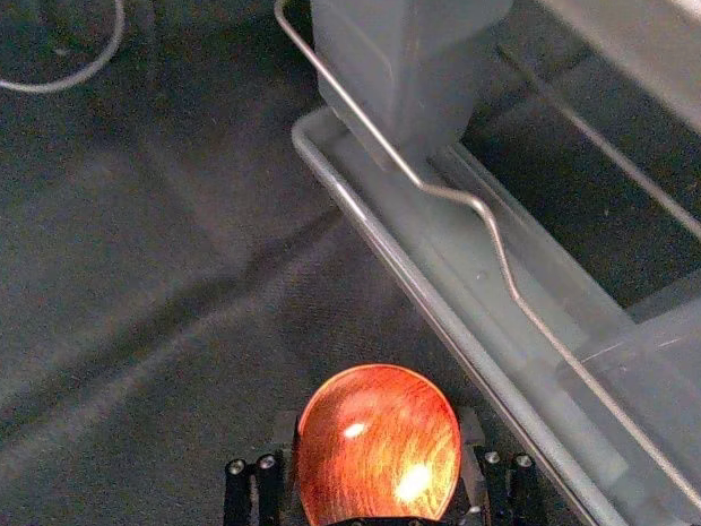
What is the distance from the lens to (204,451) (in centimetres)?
18.6

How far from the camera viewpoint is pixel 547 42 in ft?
0.934

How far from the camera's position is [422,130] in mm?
173

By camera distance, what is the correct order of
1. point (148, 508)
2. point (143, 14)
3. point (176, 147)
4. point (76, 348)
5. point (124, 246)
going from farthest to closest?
point (143, 14), point (176, 147), point (124, 246), point (76, 348), point (148, 508)

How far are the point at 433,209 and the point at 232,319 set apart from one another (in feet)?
0.362

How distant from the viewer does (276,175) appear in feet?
0.783

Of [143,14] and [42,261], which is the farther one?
[143,14]

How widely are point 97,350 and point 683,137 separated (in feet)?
1.098

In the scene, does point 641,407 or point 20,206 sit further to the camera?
point 20,206

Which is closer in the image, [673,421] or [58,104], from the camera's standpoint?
[673,421]

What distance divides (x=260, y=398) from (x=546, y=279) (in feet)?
0.472

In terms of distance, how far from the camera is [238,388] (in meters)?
0.197

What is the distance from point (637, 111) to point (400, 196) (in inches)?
6.42

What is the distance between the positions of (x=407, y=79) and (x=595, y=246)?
157 millimetres

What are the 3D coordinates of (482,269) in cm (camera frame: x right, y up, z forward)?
(6.1, -0.3, 20.8)

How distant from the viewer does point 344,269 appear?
0.718 feet

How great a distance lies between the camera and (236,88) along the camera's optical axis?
0.260 m

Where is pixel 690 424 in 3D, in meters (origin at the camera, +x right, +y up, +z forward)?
(0.087, -0.041, 0.114)

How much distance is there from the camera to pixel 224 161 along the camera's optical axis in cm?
24.1

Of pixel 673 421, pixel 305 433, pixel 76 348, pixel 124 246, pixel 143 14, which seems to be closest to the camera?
pixel 673 421

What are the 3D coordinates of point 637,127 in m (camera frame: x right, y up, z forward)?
(0.169, 0.080, 0.262)

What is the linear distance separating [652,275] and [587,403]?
0.118m

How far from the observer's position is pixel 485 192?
224mm
